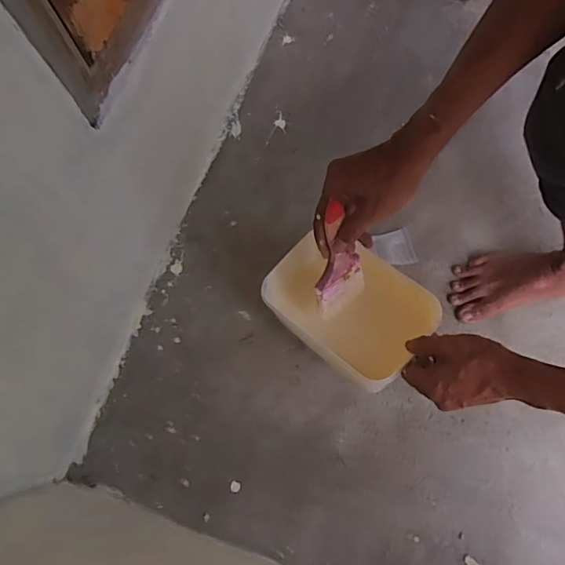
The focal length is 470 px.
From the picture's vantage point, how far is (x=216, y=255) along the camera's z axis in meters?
0.703

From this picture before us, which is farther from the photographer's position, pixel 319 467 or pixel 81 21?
pixel 319 467

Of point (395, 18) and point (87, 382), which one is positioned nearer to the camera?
point (87, 382)

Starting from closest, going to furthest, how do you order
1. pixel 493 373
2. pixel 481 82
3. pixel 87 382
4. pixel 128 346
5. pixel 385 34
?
pixel 481 82
pixel 493 373
pixel 87 382
pixel 128 346
pixel 385 34

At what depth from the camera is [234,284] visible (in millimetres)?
697

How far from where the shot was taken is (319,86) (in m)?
0.779

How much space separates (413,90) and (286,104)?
216 millimetres

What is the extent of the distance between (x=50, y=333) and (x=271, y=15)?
0.615 metres

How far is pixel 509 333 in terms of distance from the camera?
27.62 inches

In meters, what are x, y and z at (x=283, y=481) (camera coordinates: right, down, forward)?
(0.002, 0.274, 0.645)

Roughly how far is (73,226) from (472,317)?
53.9 centimetres

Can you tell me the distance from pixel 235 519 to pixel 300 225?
0.424 metres

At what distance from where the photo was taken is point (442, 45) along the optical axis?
797mm

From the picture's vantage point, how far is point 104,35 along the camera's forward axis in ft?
1.405

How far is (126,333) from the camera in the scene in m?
0.661

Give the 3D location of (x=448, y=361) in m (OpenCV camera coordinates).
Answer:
(0.160, 0.076, 0.453)

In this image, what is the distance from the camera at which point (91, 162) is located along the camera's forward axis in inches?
18.02

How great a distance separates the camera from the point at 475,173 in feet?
2.428

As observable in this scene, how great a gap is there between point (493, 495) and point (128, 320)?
22.04 inches

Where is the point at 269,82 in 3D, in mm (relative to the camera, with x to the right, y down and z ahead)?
(-21, -329, 768)

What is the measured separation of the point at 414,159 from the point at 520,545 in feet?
1.790

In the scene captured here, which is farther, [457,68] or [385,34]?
[385,34]

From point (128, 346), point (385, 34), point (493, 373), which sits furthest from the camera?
point (385, 34)
